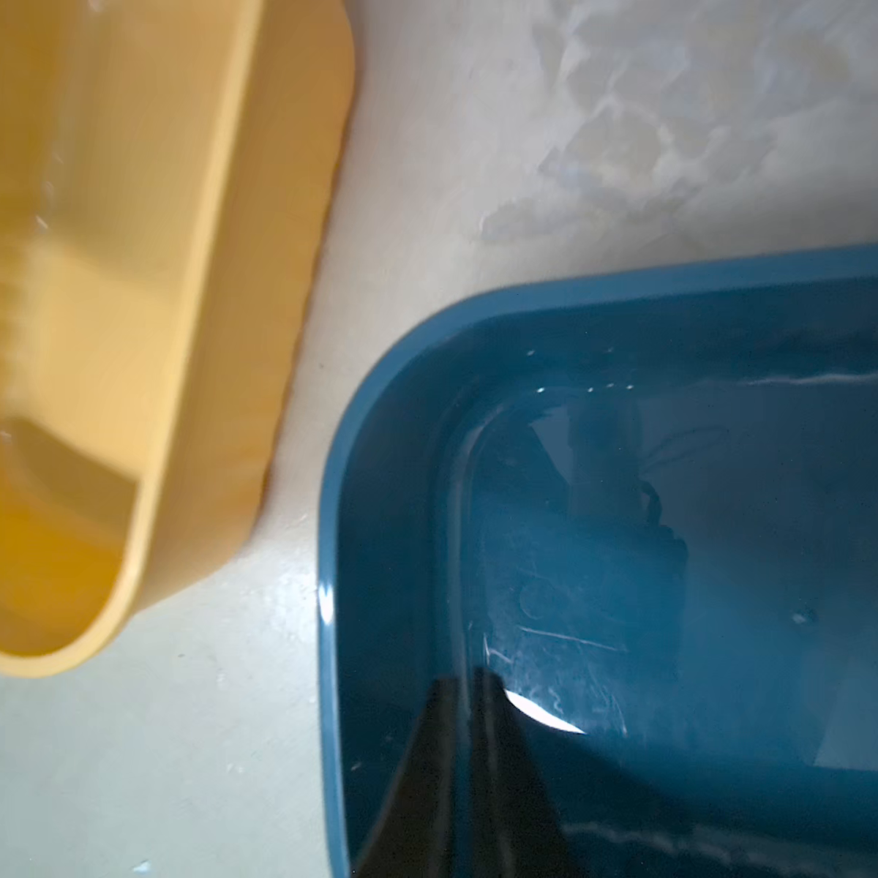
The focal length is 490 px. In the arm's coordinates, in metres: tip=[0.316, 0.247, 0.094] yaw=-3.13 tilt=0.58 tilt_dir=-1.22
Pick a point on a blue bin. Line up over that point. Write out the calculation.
Blue bin: pixel (778, 504)
Spot straight below the gripper: (513, 616)
Error right in the picture: about 0.079 m
Error up in the picture: about 0.036 m
Picture right, in the arm's axes = (cos(yaw), sin(yaw)) = (cos(-3.13), sin(-3.13)) = (-1.000, -0.012)
Picture up, in the arm's axes = (-sin(yaw), cos(yaw)) = (0.012, -1.000)
Move = error right * picture right + error up * picture up = 0.079 * (-1.000, -0.012) + 0.036 * (0.012, -1.000) = (-0.079, -0.037) m
Target = tip + move = (0.316, 0.247) + (-0.079, -0.037) = (0.237, 0.210) m
Distance to move = sqrt((-0.079)^2 + (-0.037)^2) = 0.087 m
Already lined up (within 0.02 m)? 0.087 >= 0.02, so no
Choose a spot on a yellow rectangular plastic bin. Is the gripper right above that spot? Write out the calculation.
Yellow rectangular plastic bin: pixel (80, 162)
Spot straight below the gripper: (513, 616)
Error right in the picture: about -0.188 m
Error up in the picture: about 0.170 m
Picture right, in the arm's axes = (cos(yaw), sin(yaw)) = (cos(-3.13), sin(-3.13)) = (-1.000, -0.012)
Picture up, in the arm's axes = (-sin(yaw), cos(yaw)) = (0.012, -1.000)
Move = error right * picture right + error up * picture up = -0.188 * (-1.000, -0.012) + 0.170 * (0.012, -1.000) = (0.190, -0.168) m
Target = tip + move = (0.316, 0.247) + (0.190, -0.168) = (0.506, 0.079) m
Distance to move = sqrt(0.190^2 + (-0.168)^2) = 0.254 m
Lined up (within 0.02 m)? 0.254 >= 0.02, so no
